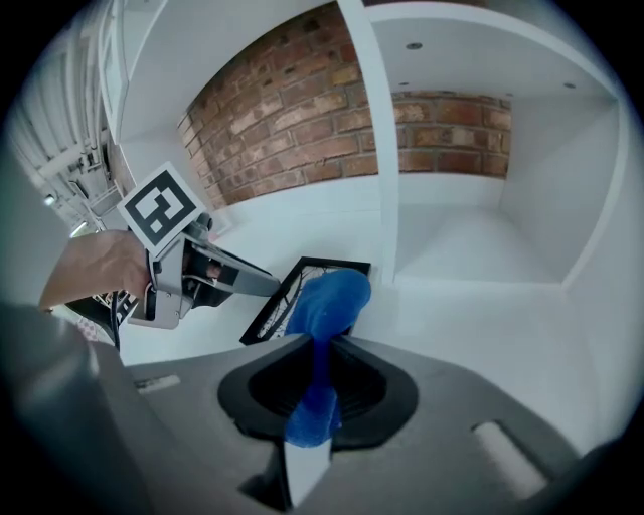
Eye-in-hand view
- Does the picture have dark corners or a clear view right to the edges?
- Dark corners, fisheye view
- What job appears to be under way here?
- Handling a framed item with grippers
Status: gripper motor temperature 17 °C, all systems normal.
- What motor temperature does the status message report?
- The gripper motor temperature is 17 °C.
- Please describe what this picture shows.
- A wide fisheye view shows a gripper with blue tips over a black-framed item on a white surface, with another hand-held gripper bearing a black-and-white marker at the left and white shelving in front of a brick wall.
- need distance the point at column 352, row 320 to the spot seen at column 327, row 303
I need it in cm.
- Approximately 2.3 centimeters
